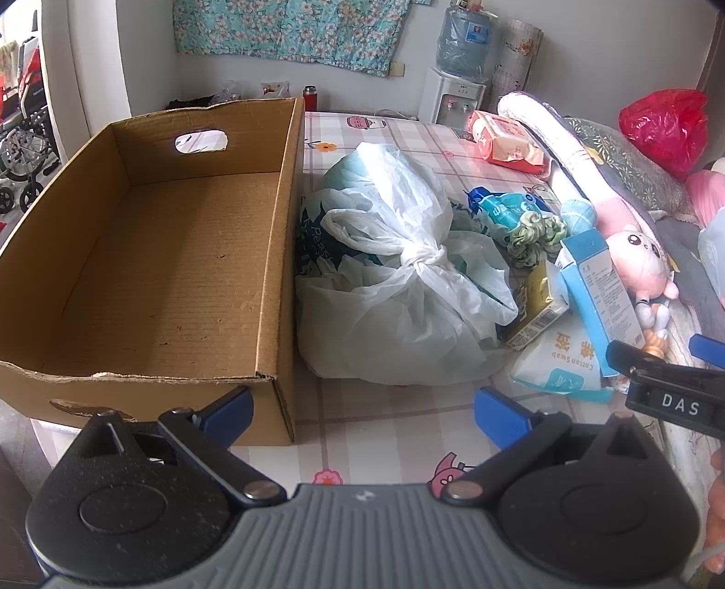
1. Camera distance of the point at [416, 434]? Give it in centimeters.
about 25.1cm
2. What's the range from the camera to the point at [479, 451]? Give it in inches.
about 9.6in
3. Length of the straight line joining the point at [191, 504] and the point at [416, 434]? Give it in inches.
about 8.8in
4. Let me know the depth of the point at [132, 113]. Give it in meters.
about 1.172m
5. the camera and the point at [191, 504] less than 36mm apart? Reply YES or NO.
NO
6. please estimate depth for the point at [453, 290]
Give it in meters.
about 0.240m
